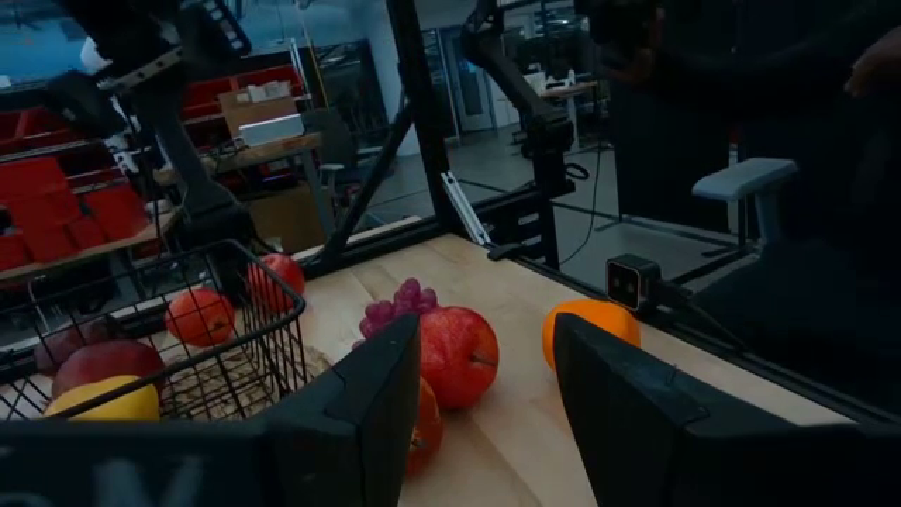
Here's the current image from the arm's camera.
How far is it, along the gripper's heading, from the fingertips to the fruit at (461, 354) in centimeters? No need to be exact. Reply in plain English.
Answer:
About 21 centimetres.
What is the two-direction offset between the gripper axis and the fruit at (461, 354) in centimeters? No need to be exact. Reply in plain English.
Answer:
Move the gripper 1 centimetre left and 14 centimetres down.
